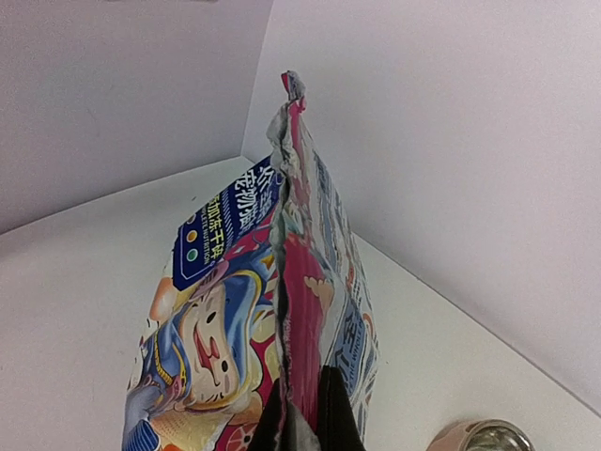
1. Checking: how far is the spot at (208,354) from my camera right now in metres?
About 0.144 m.
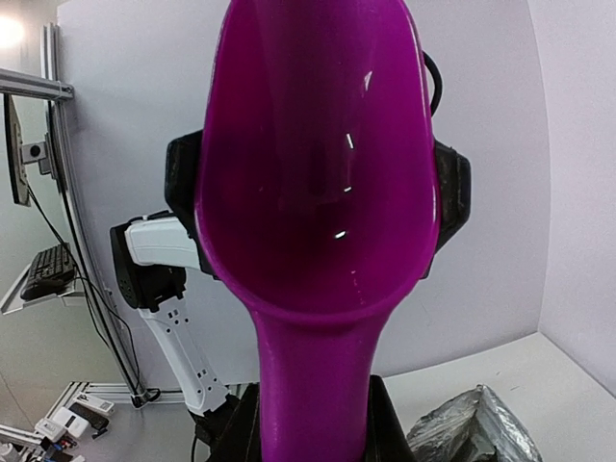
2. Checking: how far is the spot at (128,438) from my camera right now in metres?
About 0.565 m.
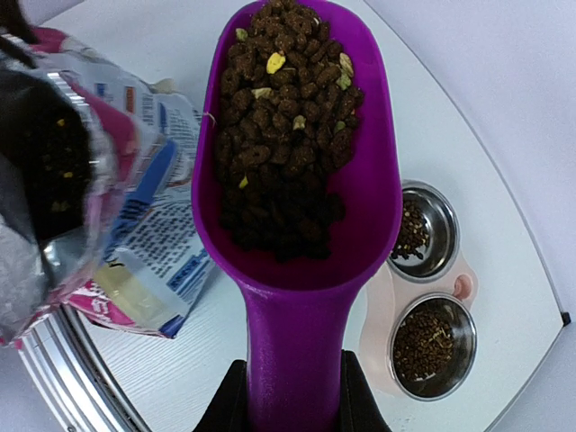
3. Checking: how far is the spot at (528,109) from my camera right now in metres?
About 0.383 m.
